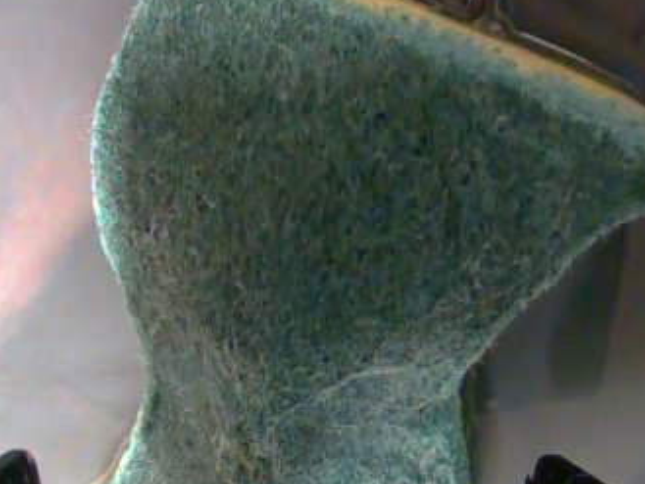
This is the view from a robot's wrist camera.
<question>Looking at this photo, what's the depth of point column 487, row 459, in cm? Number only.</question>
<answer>12.1</answer>
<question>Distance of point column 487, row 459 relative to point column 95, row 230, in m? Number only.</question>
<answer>0.086</answer>
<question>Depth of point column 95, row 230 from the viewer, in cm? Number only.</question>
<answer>11.7</answer>
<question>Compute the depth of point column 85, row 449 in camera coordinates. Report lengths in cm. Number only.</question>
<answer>13.5</answer>
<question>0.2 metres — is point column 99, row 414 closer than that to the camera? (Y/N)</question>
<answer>Y.</answer>
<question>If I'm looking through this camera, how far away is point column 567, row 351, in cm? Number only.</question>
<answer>11.1</answer>
